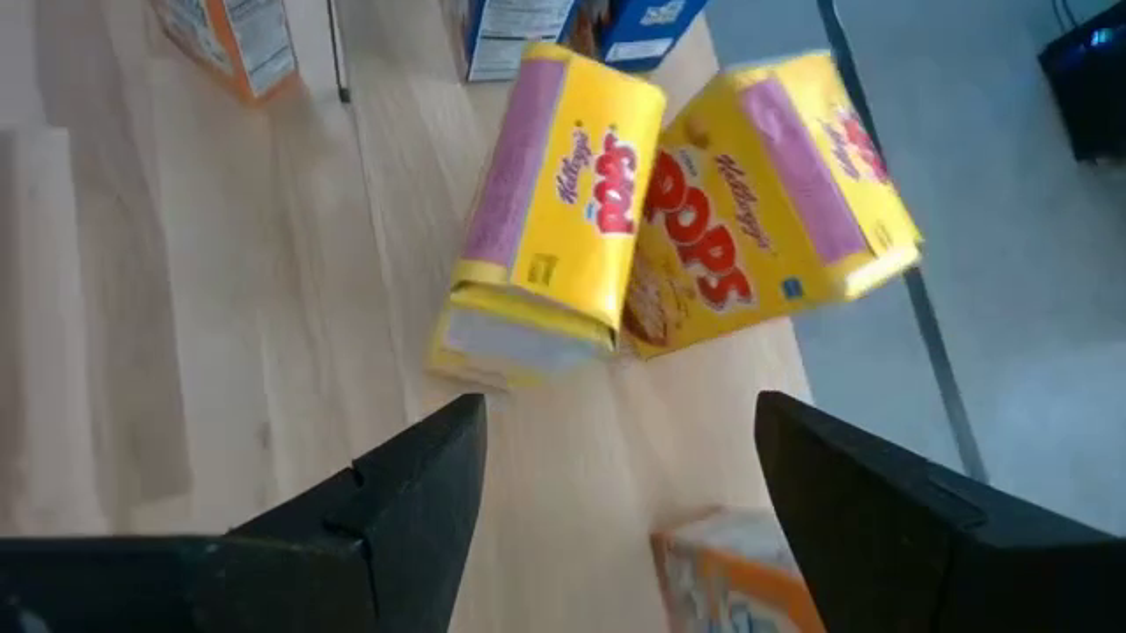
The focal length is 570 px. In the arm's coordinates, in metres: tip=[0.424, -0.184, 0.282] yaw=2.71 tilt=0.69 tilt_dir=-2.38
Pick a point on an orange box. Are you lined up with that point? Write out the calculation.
Orange box: at (739, 563)
Where the gripper would land if lowered vertically: (500, 448)
Gap right in the image ≈ 0.069 m
Gap up in the image ≈ -0.039 m
Image right, in the arm's axes = (cos(yaw), sin(yaw)) = (cos(2.71), sin(2.71)) = (-0.908, 0.418)
Image up, in the arm's axes = (-sin(yaw), cos(yaw)) = (-0.418, -0.908)
Move = gap right × image right + gap up × image up = 0.069 × (-0.908, 0.418) + (-0.039) × (-0.418, -0.908) = (-0.046, 0.064) m
New position = tip + move = (0.424, -0.184) + (-0.046, 0.064) = (0.378, -0.120) m
Length of the move = √((-0.046)² + 0.064²) = 0.079 m
Lined up (within 0.02 m)? 0.079 ≥ 0.02, so no
